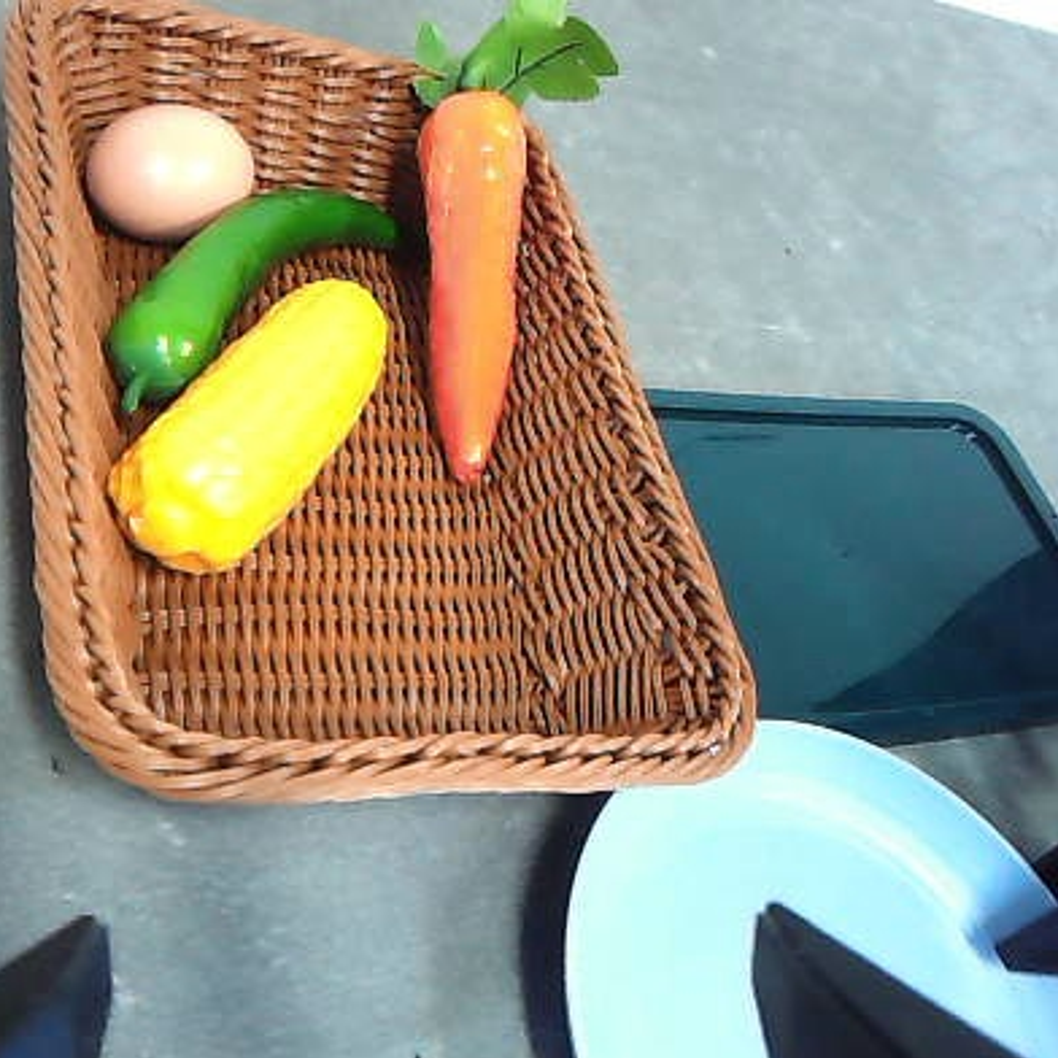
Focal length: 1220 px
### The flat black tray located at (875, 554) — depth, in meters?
I'd estimate 0.51 m.

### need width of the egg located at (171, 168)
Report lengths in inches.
I'd say 2 in.

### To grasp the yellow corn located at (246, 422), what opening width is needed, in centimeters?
Probably around 4 cm.

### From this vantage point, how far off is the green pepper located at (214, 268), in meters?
The green pepper located at (214, 268) sits about 0.39 m away.

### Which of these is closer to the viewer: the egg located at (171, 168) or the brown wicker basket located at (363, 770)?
The brown wicker basket is in front.

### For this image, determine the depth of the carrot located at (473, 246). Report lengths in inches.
Somewhere near 17 in.

